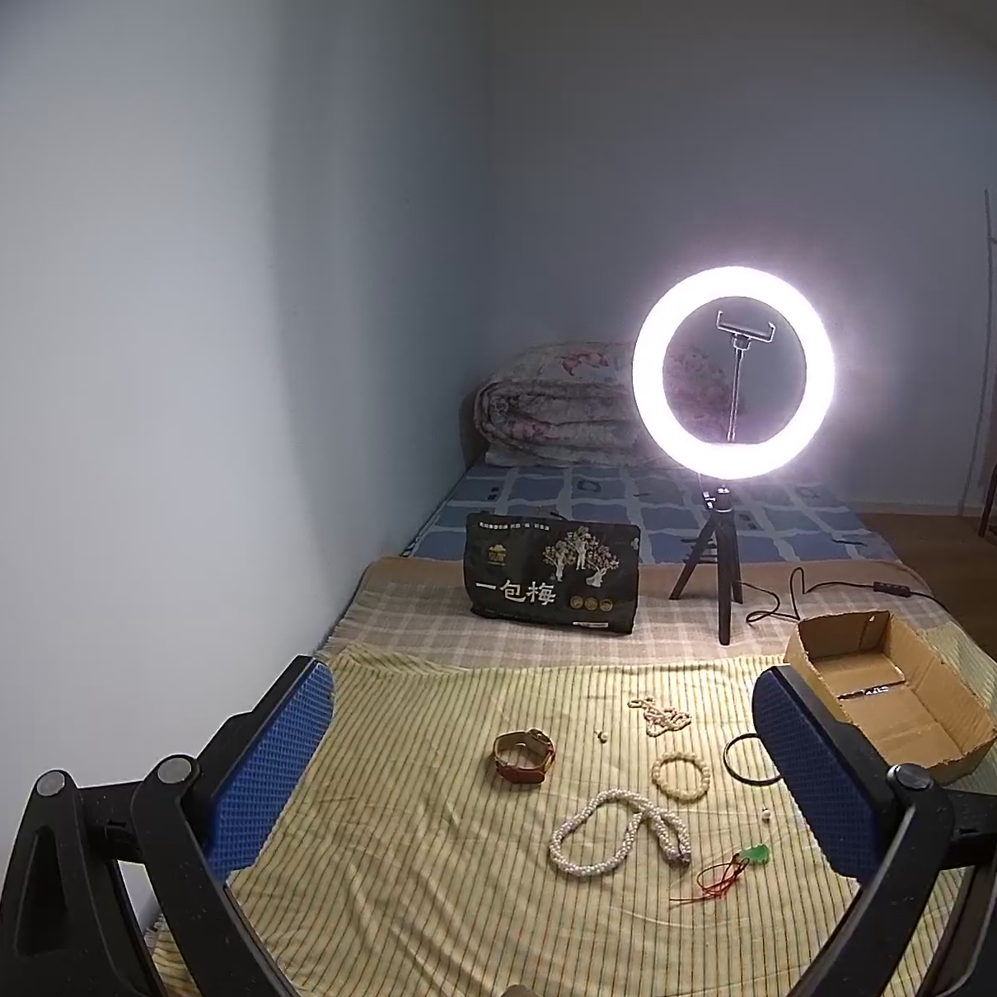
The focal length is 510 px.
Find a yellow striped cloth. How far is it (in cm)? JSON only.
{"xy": [386, 824], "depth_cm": 38.2}
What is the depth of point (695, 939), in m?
0.270
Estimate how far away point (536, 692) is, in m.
0.555
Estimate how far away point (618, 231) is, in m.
1.559
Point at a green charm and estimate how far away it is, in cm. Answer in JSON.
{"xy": [730, 870], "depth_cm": 32.6}
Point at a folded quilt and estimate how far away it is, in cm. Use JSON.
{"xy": [559, 404], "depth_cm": 134.1}
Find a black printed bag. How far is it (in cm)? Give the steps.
Position in the image: (553, 573)
Endpoints: (462, 561), (638, 580)
Span in pixels = √((638 - 462)² + (580 - 561)²) = 177 px
Actual span ≈ 23.8 cm
Depth = focal length × actual span / span in pixels = 510 × 23.8 / 177 = 68.6 cm
